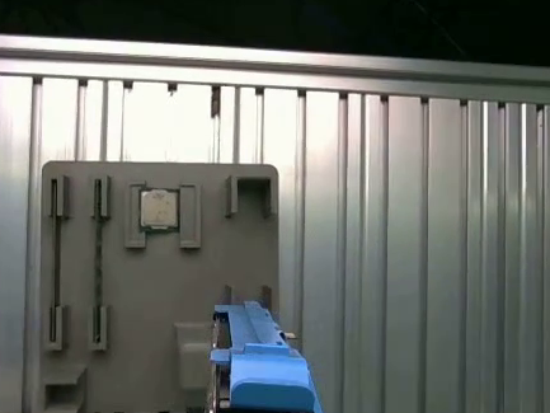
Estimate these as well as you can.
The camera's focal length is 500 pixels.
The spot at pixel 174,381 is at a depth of 42.6 centimetres.
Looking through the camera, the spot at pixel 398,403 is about 47.3 centimetres away.
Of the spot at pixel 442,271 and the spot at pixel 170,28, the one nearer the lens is the spot at pixel 442,271.
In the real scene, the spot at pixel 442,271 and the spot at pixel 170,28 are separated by 106.4 centimetres, point to point.
